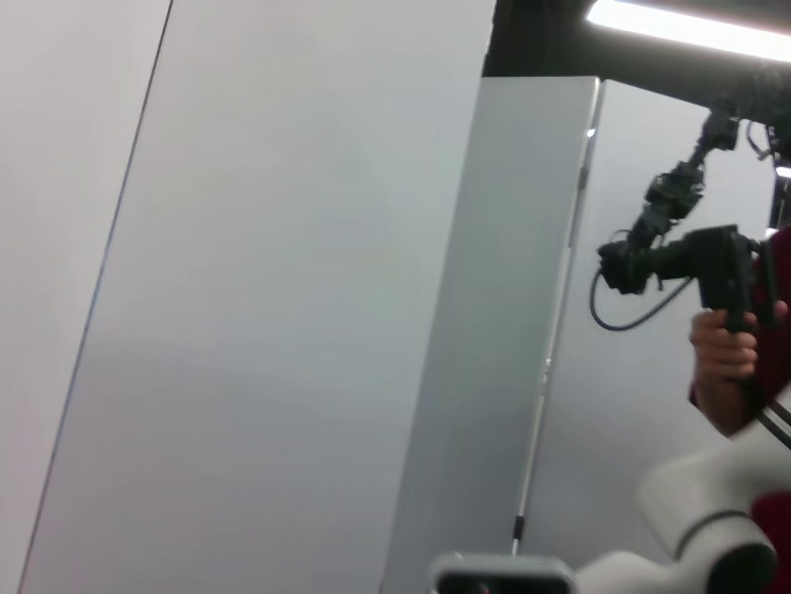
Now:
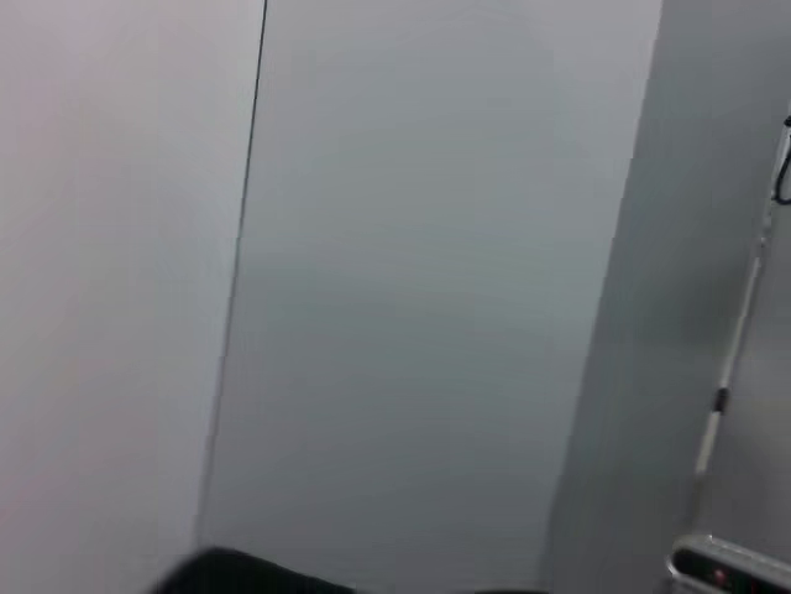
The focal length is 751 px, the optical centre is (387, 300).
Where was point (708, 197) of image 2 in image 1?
[503, 339]
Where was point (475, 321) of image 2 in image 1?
[316, 394]
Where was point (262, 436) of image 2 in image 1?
[95, 513]
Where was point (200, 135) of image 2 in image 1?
[79, 206]
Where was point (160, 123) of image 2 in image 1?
[48, 183]
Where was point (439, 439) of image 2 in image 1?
[276, 511]
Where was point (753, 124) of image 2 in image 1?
[534, 282]
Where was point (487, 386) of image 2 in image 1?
[324, 456]
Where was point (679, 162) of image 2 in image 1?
[479, 309]
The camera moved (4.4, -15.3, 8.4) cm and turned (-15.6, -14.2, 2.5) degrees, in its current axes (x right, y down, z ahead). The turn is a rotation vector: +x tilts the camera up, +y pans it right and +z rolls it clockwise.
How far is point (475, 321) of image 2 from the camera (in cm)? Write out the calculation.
Match in image 1: (316, 394)
Lens distortion: small
With the camera's turn undone = (316, 394) rotated by (15.6, 14.2, -2.5) degrees = (504, 186)
Shift in y = 186 - 321 = -135 px
Pixels from centre = 186 - 300 = -114 px
Depth = (focal length * move down - pixels from centre * move ahead) / shift = (751 * (-15.3) - (-114) * 8.4) / (-135) = (-11490.3 - (-957.6)) / (-135) = -10532.7 / (-135) = 78.0 cm
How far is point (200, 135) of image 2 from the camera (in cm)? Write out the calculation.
Match in image 1: (79, 206)
Lens distortion: small
With the camera's turn undone = (79, 206) rotated by (15.6, 14.2, -2.5) degrees = (259, 9)
Shift in y = 9 - 135 = -126 px
Pixels from centre = 9 - 300 = -291 px
Depth = (focal length * move down - pixels from centre * move ahead) / shift = (751 * (-15.3) - (-291) * 8.4) / (-126) = (-11490.3 - (-2444.4)) / (-126) = -9045.9 / (-126) = 71.8 cm
